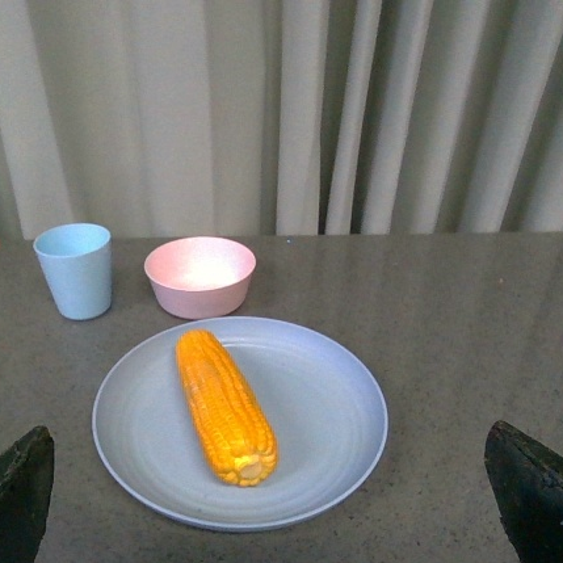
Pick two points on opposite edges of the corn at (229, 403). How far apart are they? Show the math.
Physical size ≈ 4.8 cm
Endpoints: (193, 422), (252, 393)
Apparent size = √((252 − 193)² + (422 − 393)²) = 66 px
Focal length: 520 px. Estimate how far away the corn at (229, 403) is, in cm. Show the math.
Distance from the camera = focal length × physical size / apparent size = 520 × 4.8 / 66 = 37.8 cm
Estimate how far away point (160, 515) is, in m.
0.355
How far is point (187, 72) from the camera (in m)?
0.593
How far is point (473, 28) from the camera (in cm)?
57.4
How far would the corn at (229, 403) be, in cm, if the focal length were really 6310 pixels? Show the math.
Distance from the camera = focal length × physical size / apparent size = 6310 × 4.8 / 66 = 458.9 cm
